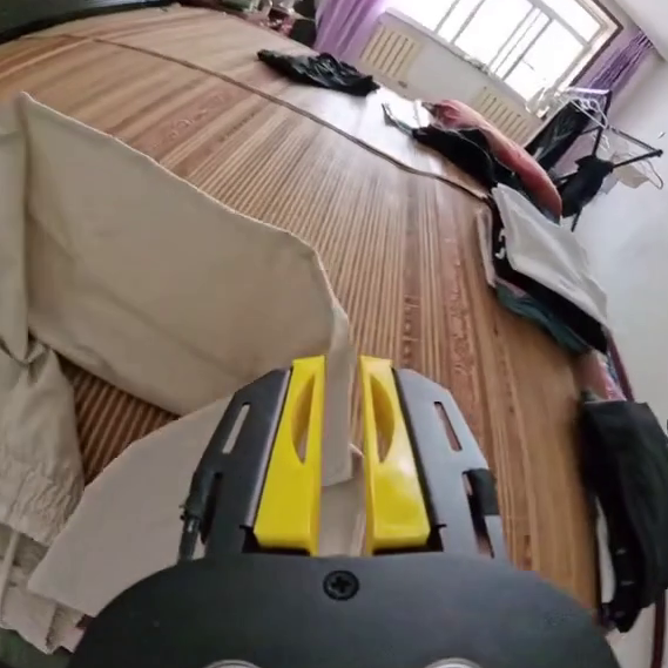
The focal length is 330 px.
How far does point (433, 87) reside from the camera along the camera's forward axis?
3.82 m

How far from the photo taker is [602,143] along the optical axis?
2442 millimetres

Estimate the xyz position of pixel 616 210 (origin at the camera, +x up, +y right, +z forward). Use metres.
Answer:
(1.548, 3.611, 3.135)

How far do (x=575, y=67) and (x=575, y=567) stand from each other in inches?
228.86

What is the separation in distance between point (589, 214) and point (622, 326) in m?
1.82

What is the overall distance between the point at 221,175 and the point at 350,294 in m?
0.36

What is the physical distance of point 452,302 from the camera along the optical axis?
689 millimetres

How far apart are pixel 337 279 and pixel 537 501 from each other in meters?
0.55

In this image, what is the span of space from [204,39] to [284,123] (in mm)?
786

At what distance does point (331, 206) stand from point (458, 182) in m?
0.61

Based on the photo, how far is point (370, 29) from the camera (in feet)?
10.86

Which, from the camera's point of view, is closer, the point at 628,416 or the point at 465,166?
the point at 628,416

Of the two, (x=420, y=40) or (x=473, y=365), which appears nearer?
(x=473, y=365)

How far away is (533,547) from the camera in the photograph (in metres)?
0.43

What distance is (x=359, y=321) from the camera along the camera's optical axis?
1.872ft

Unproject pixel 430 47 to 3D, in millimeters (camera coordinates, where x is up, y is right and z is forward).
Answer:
(3912, 1296, 3423)

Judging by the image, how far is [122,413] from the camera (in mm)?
324

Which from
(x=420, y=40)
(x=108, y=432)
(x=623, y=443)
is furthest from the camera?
(x=420, y=40)

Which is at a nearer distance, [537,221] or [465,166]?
[537,221]

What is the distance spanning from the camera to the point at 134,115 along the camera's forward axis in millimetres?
601

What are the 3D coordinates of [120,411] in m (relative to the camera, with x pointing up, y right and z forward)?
(-0.087, -0.239, 0.324)

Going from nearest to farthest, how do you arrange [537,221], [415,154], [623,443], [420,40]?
1. [623,443]
2. [537,221]
3. [415,154]
4. [420,40]

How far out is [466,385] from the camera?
0.57m
